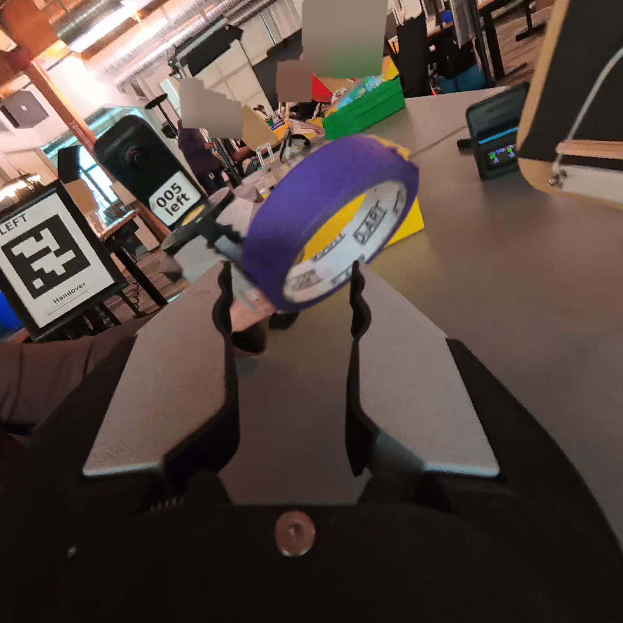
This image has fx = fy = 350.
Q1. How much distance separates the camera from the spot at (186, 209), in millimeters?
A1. 288 millimeters or so.

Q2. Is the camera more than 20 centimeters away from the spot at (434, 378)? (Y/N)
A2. N.

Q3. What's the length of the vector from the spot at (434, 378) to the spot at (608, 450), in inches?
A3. That's roughly 6.7 inches.

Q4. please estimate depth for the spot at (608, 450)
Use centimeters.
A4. Roughly 18.8 centimeters.

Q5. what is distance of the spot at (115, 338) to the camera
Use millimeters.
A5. 436 millimeters, roughly.

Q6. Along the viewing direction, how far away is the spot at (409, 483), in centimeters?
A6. Close to 6.8 centimeters.

